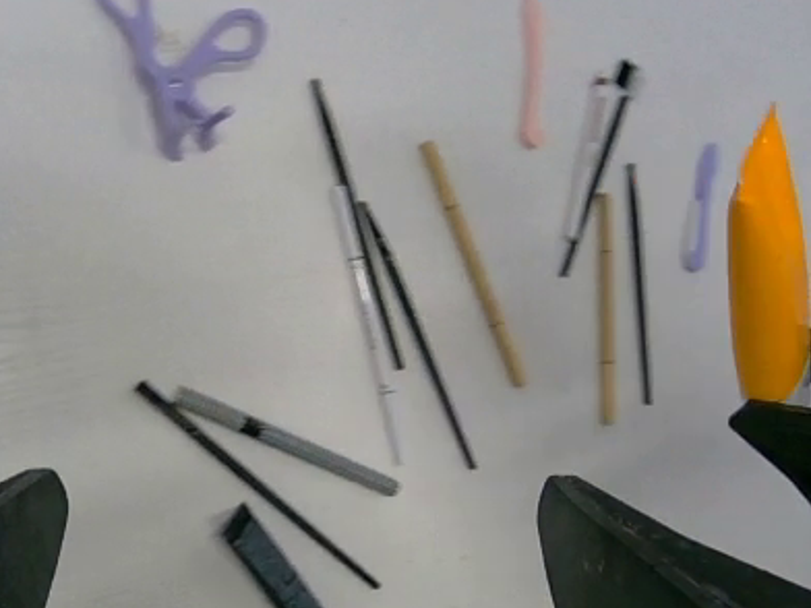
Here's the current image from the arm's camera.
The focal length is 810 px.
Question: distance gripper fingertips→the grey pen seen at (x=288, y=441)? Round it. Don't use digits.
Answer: twenty-five centimetres

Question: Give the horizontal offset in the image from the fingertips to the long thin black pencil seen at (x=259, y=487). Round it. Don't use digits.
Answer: three centimetres to the left

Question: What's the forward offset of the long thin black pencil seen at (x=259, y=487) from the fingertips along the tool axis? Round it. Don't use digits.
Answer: thirteen centimetres

